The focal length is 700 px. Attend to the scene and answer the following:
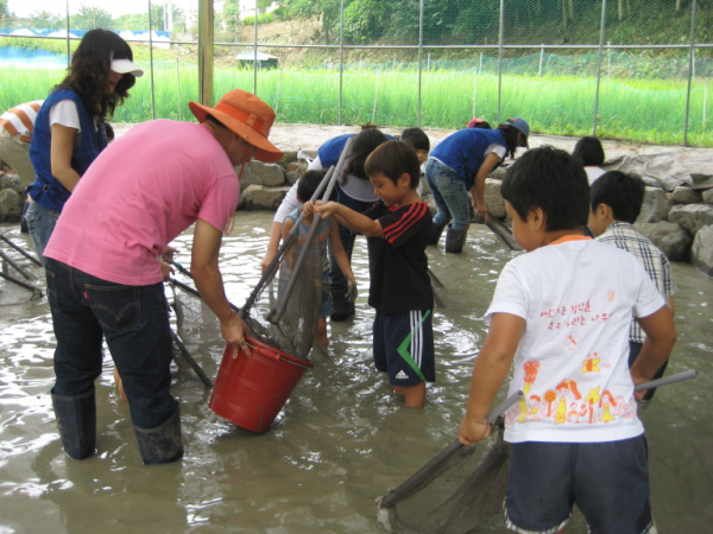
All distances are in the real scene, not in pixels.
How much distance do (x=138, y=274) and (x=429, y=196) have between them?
23.3 feet

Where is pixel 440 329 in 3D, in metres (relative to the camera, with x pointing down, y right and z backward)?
(0.43, 0.58, -4.87)

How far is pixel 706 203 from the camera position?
7688 millimetres

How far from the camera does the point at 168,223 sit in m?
2.66

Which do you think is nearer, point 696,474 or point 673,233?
point 696,474

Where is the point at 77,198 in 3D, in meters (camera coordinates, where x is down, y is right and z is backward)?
(-0.25, -1.01, -2.56)

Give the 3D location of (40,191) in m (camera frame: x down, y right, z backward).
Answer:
(-0.35, -1.47, -3.29)

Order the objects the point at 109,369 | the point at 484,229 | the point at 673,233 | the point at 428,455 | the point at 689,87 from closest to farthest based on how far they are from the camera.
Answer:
the point at 428,455 → the point at 109,369 → the point at 673,233 → the point at 484,229 → the point at 689,87

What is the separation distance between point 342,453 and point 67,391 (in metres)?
1.18

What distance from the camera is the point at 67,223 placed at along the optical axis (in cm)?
257

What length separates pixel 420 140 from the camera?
4781 mm

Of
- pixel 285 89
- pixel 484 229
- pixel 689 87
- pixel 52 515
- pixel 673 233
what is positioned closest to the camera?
pixel 52 515

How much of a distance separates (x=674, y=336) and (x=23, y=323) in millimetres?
4162

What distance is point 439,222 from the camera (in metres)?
7.03

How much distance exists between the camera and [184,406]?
3.56 m

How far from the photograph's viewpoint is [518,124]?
6043 mm

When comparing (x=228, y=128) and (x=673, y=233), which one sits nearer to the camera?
(x=228, y=128)

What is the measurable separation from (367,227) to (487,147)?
3415 millimetres

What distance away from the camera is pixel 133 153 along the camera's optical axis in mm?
2564

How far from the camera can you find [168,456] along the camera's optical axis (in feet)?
9.56

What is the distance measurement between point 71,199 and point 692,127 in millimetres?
10779

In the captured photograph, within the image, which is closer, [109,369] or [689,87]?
[109,369]

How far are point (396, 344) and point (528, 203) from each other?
5.29 ft
